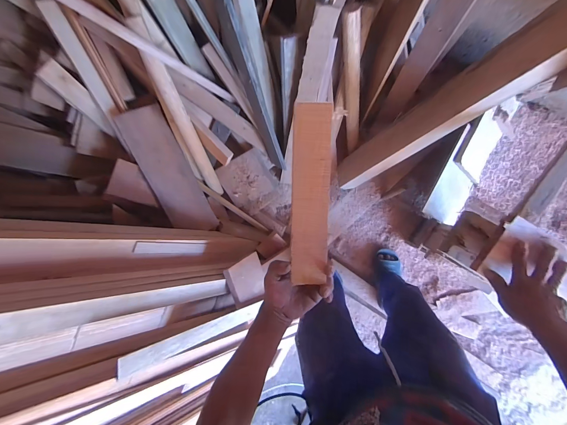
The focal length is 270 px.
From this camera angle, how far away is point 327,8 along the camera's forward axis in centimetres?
63.8

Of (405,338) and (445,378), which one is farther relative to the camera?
(405,338)

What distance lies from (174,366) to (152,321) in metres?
0.296

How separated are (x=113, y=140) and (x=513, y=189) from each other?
1571 mm

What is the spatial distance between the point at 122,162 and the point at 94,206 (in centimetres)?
28.3

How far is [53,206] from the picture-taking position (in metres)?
0.906

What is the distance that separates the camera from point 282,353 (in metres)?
1.329

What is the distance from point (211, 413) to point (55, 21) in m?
1.050

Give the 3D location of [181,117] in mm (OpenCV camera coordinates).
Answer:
(-321, -300, 856)

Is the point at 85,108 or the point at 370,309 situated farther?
the point at 370,309

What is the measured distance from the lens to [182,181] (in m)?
0.946

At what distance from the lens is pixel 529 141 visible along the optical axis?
107.7 cm

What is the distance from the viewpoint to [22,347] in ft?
2.056

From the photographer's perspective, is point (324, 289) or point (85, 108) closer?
point (324, 289)

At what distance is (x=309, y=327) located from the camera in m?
0.686

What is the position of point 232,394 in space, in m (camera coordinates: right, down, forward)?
(-0.078, 0.280, 0.418)

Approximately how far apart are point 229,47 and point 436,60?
1.871ft

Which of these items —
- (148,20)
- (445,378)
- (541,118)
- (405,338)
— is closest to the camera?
(445,378)

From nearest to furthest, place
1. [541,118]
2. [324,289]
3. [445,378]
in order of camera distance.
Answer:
[324,289] < [445,378] < [541,118]

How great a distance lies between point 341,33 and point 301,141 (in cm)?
52.3

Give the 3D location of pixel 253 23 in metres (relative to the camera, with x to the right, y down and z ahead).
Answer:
(-0.081, -0.505, 0.725)

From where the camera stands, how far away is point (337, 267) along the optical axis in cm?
126.0

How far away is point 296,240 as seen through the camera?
0.437m
